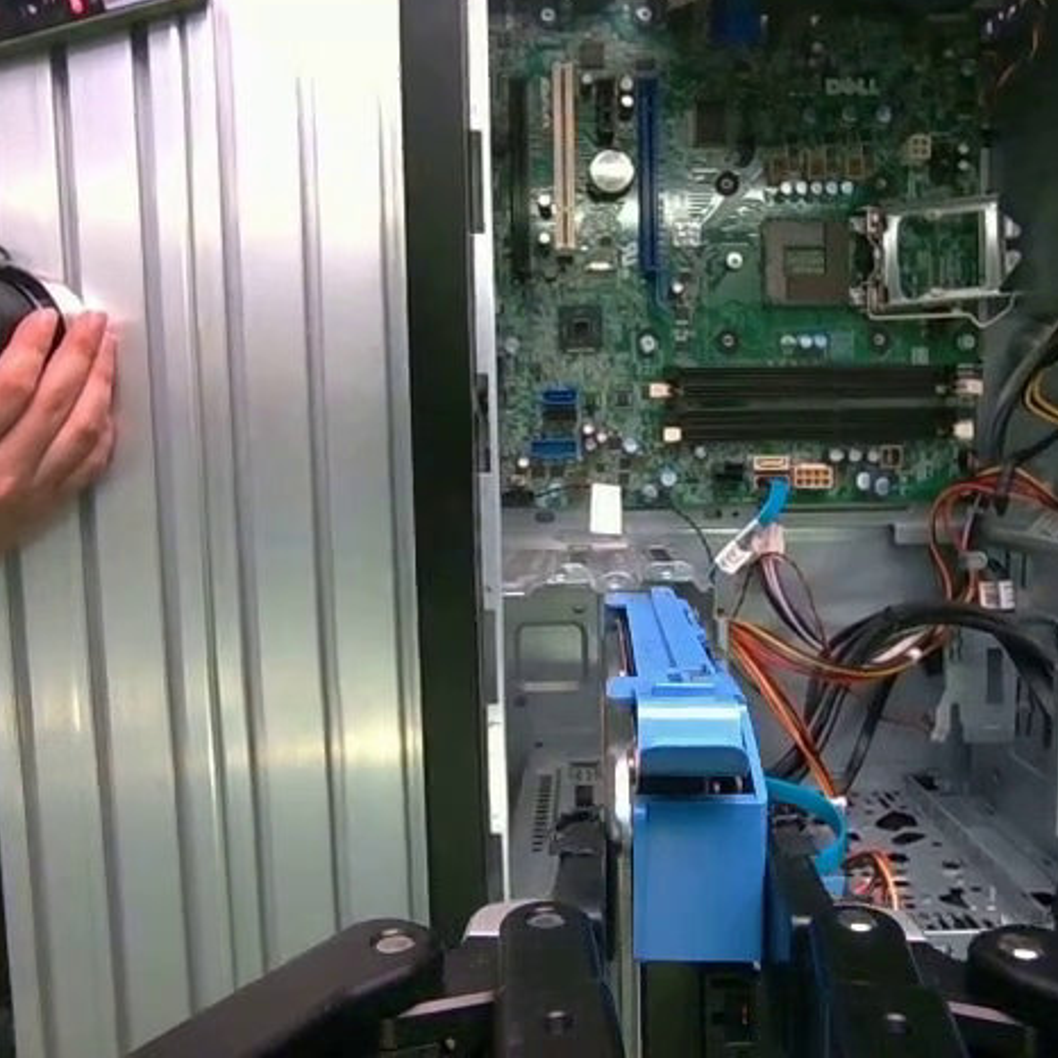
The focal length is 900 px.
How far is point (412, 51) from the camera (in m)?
0.278
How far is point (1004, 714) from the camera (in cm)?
42.0
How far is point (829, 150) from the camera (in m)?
0.439
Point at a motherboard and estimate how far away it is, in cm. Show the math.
Position in the image: (702, 166)
Opposite edges: (739, 17), (739, 500)
Apparent span = 500 - 17 = 483 px
Real span ≈ 23.3 cm
Distance from the camera = focal length × real span / apparent span = 900 × 23.3 / 483 = 43.4 cm
